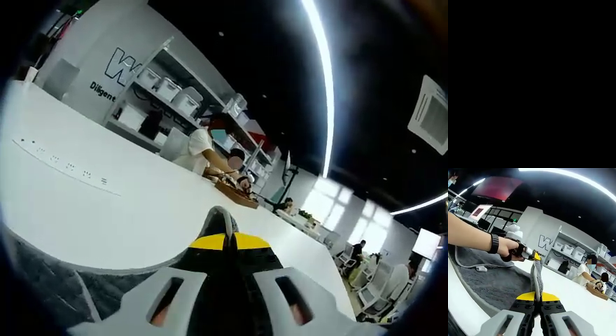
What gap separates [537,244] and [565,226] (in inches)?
55.11

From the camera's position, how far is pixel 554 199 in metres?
2.090

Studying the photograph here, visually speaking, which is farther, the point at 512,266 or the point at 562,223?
the point at 562,223

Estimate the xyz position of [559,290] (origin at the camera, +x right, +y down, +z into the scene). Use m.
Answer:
(0.144, 0.203, 0.356)

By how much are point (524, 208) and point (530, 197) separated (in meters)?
0.912

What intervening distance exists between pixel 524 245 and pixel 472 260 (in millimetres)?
199

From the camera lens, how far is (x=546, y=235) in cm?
291.9

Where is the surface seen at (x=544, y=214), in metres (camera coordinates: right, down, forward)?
(0.527, -1.606, 3.014)

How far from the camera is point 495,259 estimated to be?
13.70 inches

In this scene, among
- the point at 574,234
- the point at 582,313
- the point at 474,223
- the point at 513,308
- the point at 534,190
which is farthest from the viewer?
the point at 574,234

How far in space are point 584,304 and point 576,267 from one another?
2720 millimetres

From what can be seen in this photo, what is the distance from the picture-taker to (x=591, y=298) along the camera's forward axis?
404 millimetres

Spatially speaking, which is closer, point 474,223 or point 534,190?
point 474,223

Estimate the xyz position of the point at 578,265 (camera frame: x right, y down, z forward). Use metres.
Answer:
(1.733, 0.483, 2.547)

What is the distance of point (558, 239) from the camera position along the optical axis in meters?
2.719

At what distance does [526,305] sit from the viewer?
2.68 inches

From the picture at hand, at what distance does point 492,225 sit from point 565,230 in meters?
3.917

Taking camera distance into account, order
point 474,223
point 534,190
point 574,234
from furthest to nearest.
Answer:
point 574,234 > point 534,190 > point 474,223

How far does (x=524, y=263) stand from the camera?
2.137 ft

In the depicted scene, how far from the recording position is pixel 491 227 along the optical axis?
13.165 ft

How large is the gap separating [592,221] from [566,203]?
108.5cm

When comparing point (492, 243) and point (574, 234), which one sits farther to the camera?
point (574, 234)

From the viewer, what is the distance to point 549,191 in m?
1.831
